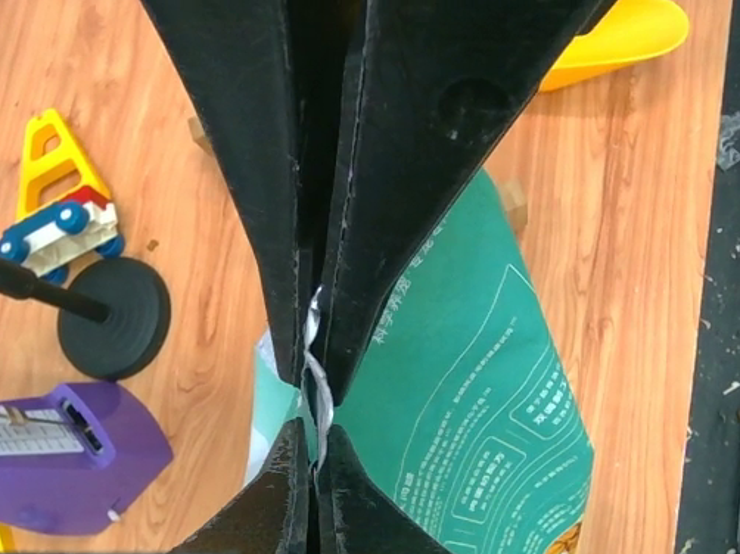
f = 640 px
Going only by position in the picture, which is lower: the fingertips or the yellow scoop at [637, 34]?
The fingertips.
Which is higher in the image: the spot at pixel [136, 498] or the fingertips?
The fingertips.
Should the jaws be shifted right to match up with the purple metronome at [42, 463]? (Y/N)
N.
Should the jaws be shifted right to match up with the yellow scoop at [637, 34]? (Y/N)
Y.
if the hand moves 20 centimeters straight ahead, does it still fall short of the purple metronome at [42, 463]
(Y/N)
N.
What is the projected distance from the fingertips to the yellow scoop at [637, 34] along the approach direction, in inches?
13.5 inches.
